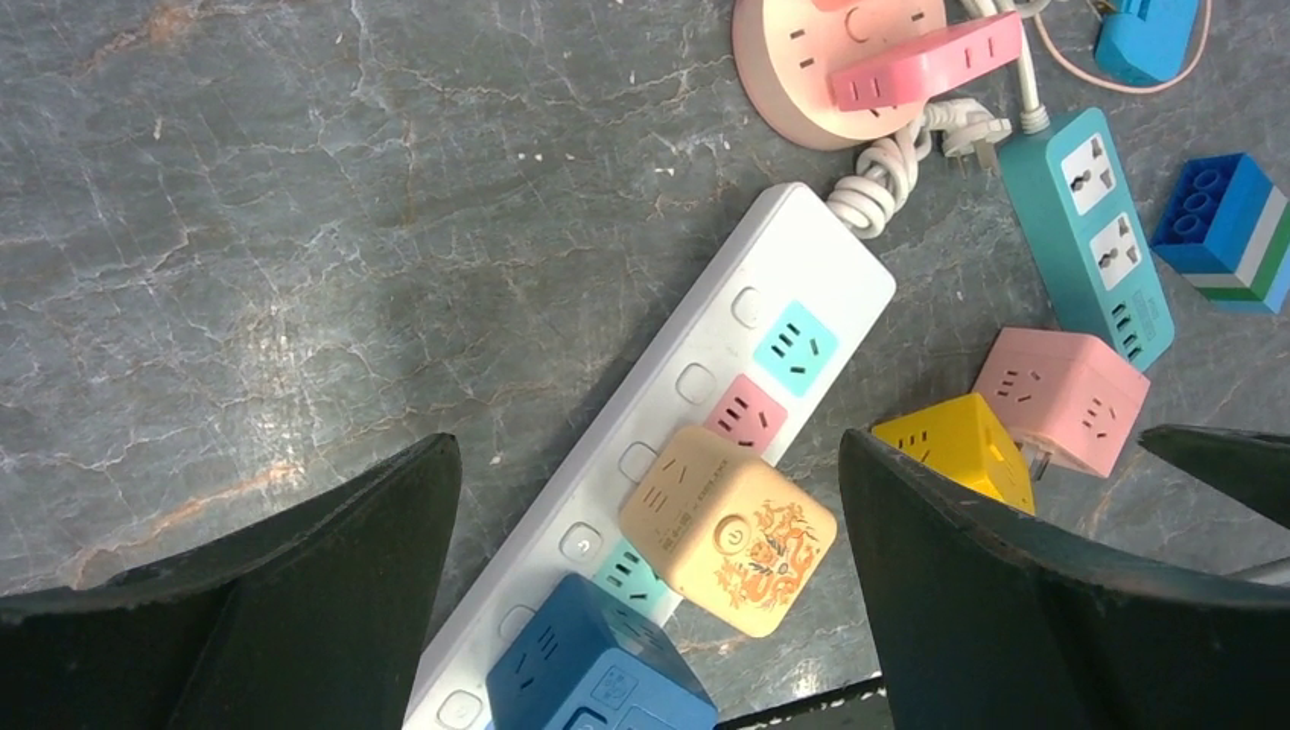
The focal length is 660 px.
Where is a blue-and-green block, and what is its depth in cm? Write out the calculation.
Position in the image: (1225, 228)
Opposite edges: (1220, 155), (1220, 306)
Apparent size = 306 - 155 = 151 px
Physical size ~ 10.1 cm
Depth = focal length * physical size / apparent size = 660 * 10.1 / 151 = 44.1 cm
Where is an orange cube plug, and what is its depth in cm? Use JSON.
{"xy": [729, 526], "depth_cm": 23.1}
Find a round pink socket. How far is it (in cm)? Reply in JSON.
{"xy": [793, 78], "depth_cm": 28.7}
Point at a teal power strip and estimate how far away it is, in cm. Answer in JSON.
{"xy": [1088, 228], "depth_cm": 36.0}
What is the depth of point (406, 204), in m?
0.27
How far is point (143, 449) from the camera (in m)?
0.24
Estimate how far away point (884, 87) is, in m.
0.26
